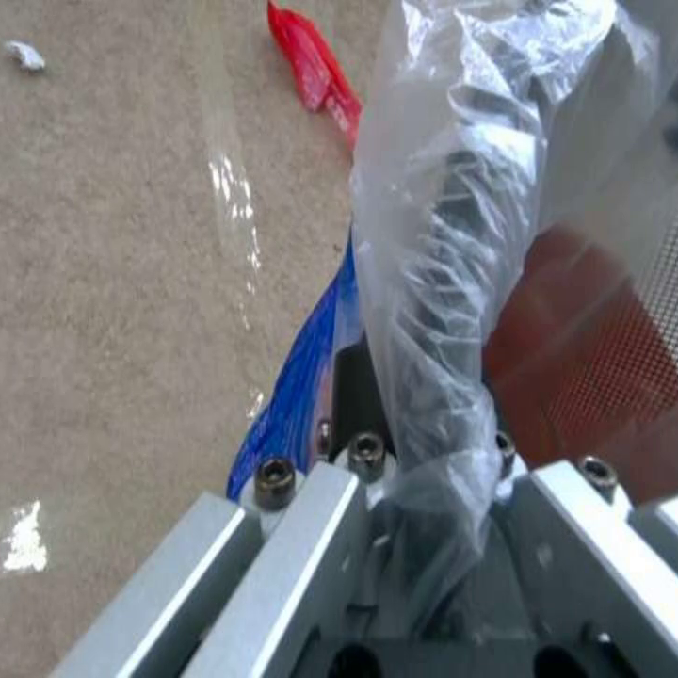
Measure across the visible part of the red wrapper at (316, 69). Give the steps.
Physical size ~ 5.9 cm
Endpoints: (295, 80), (336, 59)
Apparent size = sqrt((336 - 295)**2 + (80 - 59)**2) = 46 px
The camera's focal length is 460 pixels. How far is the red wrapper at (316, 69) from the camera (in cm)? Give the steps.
Distance = focal length * physical size / apparent size = 460 * 5.9 / 46 = 59.0 cm
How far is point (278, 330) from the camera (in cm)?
50.0
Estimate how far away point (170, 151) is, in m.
0.531
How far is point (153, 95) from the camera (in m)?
0.548
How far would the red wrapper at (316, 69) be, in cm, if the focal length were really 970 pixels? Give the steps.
Distance = focal length * physical size / apparent size = 970 * 5.9 / 46 = 124.4 cm
